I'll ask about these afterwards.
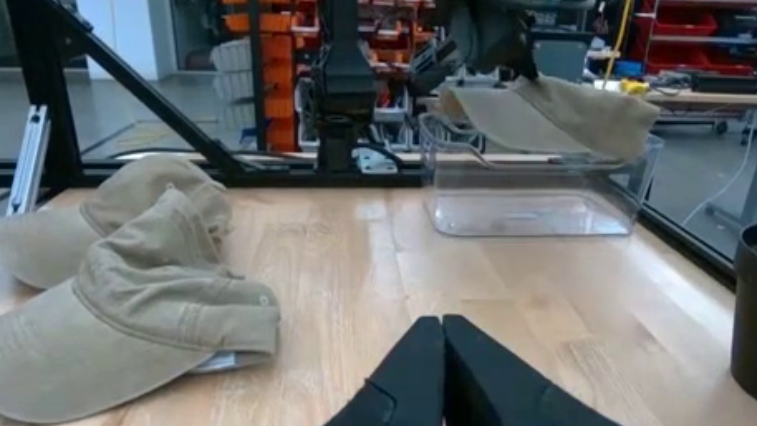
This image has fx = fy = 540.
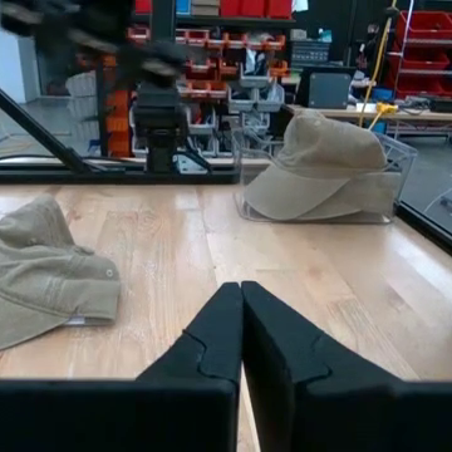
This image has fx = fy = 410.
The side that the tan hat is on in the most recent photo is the right.
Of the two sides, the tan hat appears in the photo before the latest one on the left.
